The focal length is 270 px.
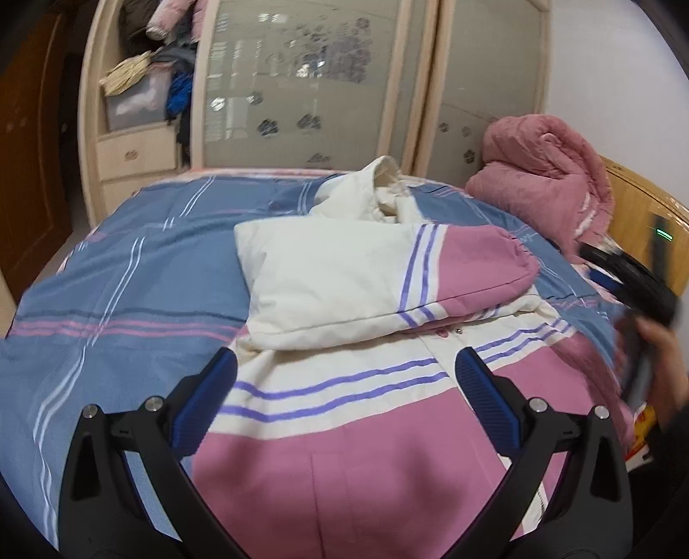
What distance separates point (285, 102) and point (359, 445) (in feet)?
3.533

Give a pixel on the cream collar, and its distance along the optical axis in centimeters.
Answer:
[383, 189], 58.6 centimeters

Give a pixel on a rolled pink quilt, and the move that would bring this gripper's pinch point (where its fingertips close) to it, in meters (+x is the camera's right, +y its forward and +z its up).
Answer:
(547,176), offset (0.779, 0.622, 0.409)

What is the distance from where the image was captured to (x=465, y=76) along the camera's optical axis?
0.921 metres

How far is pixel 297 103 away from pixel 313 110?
0.239 feet

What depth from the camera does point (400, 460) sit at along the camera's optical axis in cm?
15.9

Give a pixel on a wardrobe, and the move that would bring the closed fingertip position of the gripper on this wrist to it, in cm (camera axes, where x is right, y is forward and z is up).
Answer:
(302, 86), offset (-16.9, 70.1, 76.1)

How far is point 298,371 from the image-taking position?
218mm

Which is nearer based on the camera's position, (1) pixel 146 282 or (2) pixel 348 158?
(1) pixel 146 282

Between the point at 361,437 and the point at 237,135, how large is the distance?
105.9cm

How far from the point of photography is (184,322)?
0.822 ft

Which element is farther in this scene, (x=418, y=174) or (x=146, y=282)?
(x=418, y=174)

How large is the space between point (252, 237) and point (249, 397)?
210 millimetres

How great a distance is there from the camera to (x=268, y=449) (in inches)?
5.78

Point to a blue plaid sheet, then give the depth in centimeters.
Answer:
(129, 280), 28.7 centimeters

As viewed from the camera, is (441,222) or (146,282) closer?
(146,282)

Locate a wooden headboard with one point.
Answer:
(637, 202)

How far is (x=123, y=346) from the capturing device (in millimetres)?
198

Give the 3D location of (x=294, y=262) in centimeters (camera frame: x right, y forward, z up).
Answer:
(-5.4, 27.6, 1.2)

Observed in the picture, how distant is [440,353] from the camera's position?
0.273 metres

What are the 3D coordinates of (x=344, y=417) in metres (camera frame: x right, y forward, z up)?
(-0.001, 0.187, -0.113)

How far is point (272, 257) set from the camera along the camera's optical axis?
0.281m
